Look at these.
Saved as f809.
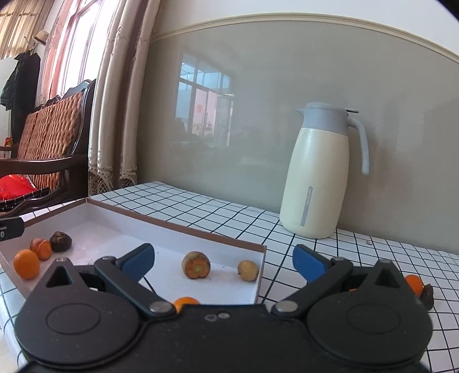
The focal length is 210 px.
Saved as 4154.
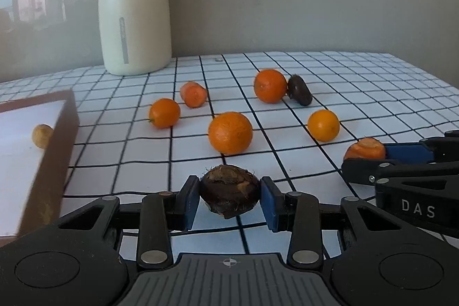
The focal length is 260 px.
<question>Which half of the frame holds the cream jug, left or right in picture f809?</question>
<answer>right</answer>
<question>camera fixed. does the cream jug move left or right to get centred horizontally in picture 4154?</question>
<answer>right</answer>
